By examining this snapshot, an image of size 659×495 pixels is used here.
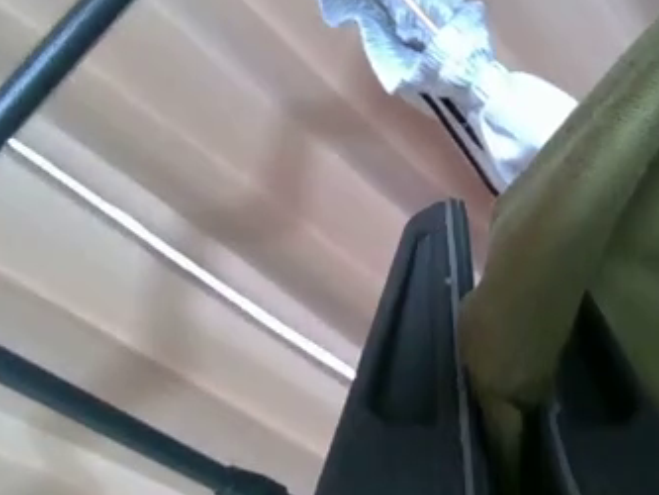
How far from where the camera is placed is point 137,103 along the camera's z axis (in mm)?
611

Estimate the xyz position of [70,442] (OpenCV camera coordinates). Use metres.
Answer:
(-0.252, 0.193, 0.668)

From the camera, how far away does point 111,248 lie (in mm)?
628

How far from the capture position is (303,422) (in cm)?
75.7

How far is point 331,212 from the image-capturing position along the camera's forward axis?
0.698 metres

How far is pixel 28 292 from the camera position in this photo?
2.040 ft

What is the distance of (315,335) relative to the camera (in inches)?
28.93

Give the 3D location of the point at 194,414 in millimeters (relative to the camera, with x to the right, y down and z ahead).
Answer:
(-142, 180, 713)

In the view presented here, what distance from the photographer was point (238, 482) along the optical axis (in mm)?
485

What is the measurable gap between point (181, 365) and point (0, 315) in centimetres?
16.8

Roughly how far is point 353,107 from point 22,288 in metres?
0.357

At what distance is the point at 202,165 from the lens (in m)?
0.643

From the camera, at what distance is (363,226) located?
2.339 feet

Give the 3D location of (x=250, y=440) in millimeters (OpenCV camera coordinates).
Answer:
(-88, 220, 744)

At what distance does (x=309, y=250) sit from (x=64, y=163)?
0.805 ft

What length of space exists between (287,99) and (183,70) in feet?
0.334

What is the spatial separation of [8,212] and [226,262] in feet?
0.635

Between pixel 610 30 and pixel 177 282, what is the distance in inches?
24.48
